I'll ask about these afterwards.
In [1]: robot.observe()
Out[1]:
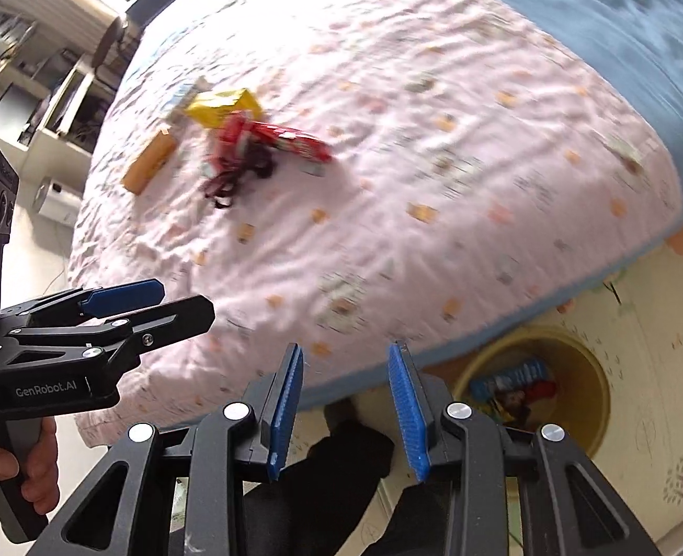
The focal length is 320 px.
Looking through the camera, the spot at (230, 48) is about 52.6 centimetres away.
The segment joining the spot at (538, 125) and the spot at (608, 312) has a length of 61.0 centimetres.
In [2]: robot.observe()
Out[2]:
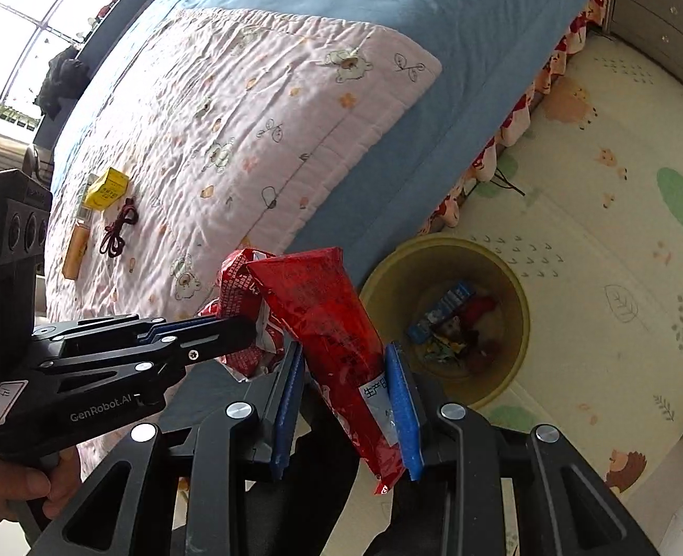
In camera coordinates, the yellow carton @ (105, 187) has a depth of 45.4 centimetres.
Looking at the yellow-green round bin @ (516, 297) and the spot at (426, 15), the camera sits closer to the spot at (426, 15).
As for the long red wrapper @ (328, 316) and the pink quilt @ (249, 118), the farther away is the pink quilt.
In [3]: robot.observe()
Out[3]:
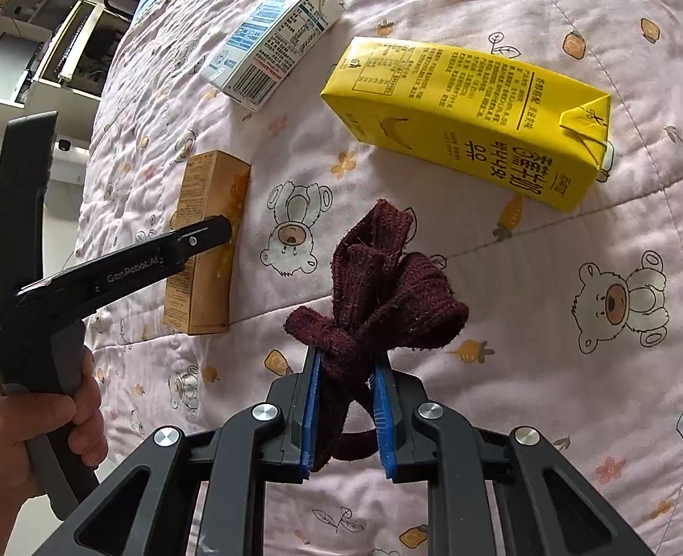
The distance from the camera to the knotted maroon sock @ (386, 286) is 10.1 centimetres.
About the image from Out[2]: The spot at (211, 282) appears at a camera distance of 35.6 centimetres.
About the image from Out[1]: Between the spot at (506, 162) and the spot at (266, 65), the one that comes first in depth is the spot at (506, 162).
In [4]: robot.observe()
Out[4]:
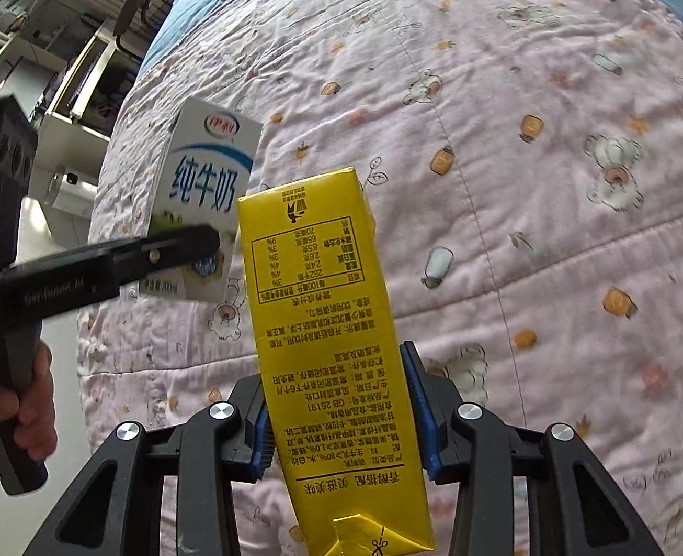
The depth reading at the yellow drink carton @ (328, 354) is 8.2 centimetres.
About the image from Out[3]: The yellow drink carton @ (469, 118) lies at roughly 9.7 centimetres from the camera.
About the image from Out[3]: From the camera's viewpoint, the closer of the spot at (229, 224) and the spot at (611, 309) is the spot at (611, 309).
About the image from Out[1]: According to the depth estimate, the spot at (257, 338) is 31.6 centimetres from the camera.
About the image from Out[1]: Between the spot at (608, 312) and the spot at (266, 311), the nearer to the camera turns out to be the spot at (266, 311).
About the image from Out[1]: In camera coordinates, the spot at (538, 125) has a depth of 24.0 centimetres.
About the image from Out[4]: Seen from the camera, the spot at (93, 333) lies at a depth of 40.4 centimetres.
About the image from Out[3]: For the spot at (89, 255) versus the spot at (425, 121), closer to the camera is the spot at (425, 121).
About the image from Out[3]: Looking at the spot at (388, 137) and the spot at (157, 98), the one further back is the spot at (157, 98).
